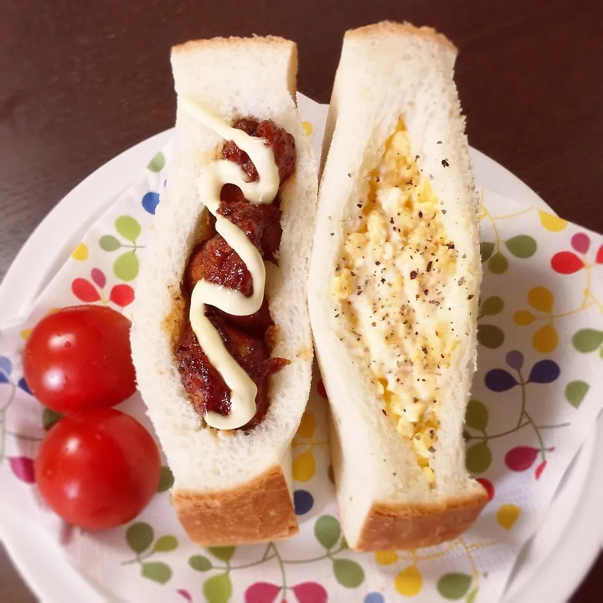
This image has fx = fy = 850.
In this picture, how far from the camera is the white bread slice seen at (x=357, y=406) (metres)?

0.199 m

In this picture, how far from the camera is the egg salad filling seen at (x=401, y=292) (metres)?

0.201 m

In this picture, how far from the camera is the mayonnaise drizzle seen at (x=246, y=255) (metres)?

0.192 m

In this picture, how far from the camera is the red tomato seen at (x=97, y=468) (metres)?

0.213 m

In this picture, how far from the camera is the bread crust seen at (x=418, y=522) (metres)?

0.201 m

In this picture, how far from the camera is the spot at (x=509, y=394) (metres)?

0.229 m

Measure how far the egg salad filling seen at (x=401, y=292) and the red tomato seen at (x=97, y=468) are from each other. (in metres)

0.088 m

